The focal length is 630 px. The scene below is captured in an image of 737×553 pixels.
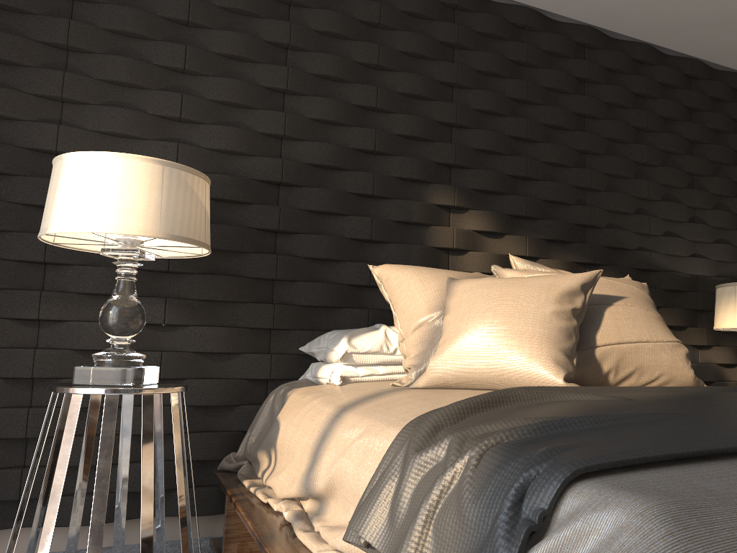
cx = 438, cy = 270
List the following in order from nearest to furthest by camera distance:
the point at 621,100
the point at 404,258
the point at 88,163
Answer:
the point at 88,163, the point at 404,258, the point at 621,100

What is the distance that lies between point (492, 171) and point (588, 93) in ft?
2.70

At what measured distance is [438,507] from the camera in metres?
1.00

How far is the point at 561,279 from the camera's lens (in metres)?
1.91

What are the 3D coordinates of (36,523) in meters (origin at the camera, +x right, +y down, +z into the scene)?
(-1.16, 0.73, 1.83)

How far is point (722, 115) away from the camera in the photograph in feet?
12.5

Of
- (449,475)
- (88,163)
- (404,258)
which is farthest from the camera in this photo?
(404,258)

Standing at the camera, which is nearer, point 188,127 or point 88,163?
point 88,163

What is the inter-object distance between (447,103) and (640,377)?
162 cm

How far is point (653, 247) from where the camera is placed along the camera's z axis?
3.50 metres

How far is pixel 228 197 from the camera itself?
2.49 m

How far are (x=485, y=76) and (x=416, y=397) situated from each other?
1.95 m

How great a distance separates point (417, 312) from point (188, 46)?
1410 mm

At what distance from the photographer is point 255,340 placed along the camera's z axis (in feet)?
8.24

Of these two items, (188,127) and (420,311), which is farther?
(188,127)

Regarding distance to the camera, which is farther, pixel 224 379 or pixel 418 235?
pixel 418 235

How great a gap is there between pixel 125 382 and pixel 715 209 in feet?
10.7

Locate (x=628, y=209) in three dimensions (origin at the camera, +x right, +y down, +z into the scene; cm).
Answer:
(103, -33, 341)

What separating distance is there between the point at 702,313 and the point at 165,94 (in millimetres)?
2971

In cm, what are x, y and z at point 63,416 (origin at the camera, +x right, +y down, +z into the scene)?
(-111, 43, 187)

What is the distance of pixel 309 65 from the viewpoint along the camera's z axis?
2722 millimetres

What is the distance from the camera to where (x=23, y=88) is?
7.37 feet

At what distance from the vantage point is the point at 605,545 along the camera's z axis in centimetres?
71
